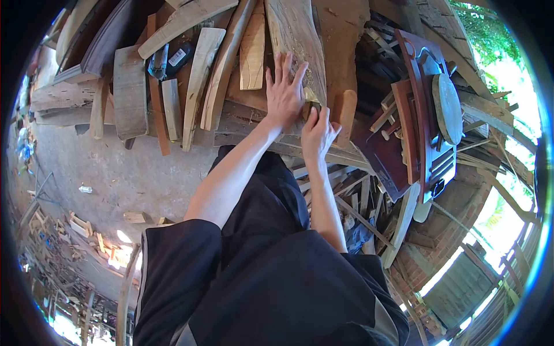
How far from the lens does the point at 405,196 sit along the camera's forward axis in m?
1.22

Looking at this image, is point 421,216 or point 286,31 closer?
point 286,31

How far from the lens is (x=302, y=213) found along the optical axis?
540 millimetres

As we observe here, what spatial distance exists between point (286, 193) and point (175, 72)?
49.4cm

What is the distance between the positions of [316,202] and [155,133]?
20.04 inches

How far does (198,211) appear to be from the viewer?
28.4 cm

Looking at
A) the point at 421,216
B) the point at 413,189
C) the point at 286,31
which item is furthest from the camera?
the point at 421,216

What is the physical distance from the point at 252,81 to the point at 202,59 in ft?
0.49

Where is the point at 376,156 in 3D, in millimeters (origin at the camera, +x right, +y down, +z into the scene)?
(408, -84, 647)

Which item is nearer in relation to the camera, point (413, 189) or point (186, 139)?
point (186, 139)

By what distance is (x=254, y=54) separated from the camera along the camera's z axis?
383mm

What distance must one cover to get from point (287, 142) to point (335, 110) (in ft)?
0.84

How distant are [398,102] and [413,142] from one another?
0.532 feet

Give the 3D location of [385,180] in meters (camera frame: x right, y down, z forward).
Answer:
(0.481, 0.015, 0.690)

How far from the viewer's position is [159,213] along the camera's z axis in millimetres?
1503

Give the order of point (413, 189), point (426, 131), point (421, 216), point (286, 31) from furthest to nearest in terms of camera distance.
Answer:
point (421, 216) → point (413, 189) → point (426, 131) → point (286, 31)

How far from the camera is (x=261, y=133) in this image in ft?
1.25

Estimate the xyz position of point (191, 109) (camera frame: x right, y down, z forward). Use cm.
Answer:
(-23.8, -18.6, 42.0)

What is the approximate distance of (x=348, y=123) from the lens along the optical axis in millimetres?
495

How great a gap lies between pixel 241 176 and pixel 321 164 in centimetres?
20.3

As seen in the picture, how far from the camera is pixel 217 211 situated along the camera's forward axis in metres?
0.30

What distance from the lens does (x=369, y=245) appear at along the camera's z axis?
1767 mm
